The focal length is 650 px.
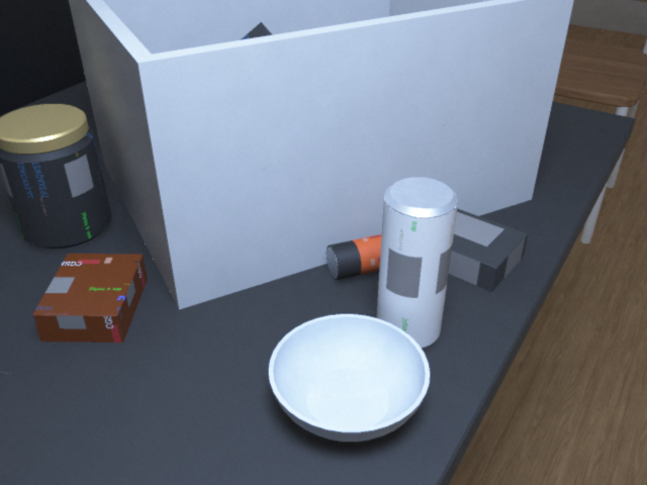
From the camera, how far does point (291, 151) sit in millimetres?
538

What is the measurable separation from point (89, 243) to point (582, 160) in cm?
57.7

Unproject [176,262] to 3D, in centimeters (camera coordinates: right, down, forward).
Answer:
(-12.2, 1.6, 54.2)

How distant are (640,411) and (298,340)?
47.28 inches

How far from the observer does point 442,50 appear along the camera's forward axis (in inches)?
21.94

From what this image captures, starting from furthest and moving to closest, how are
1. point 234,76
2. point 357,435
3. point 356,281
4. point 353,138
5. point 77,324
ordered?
1. point 356,281
2. point 353,138
3. point 77,324
4. point 234,76
5. point 357,435

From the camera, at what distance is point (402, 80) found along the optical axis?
0.554 meters

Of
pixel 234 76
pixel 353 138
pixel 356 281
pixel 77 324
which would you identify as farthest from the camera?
pixel 356 281

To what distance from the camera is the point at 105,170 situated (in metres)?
0.775

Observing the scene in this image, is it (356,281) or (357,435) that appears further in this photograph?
(356,281)

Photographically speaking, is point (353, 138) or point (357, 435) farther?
point (353, 138)

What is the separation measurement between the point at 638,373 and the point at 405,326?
4.030 ft

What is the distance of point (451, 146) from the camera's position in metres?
0.621

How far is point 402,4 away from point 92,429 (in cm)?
61.6

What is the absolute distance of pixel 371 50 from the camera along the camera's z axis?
0.524 m

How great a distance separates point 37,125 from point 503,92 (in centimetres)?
43.4

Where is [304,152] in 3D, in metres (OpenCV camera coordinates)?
(-0.016, -0.075, 0.545)

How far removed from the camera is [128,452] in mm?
447

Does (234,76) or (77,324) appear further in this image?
(77,324)

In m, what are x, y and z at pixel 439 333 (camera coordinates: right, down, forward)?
(0.094, 0.075, 0.533)

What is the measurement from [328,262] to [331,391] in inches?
6.05

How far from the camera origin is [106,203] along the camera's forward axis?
66.2 cm

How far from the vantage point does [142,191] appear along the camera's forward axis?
22.80 inches
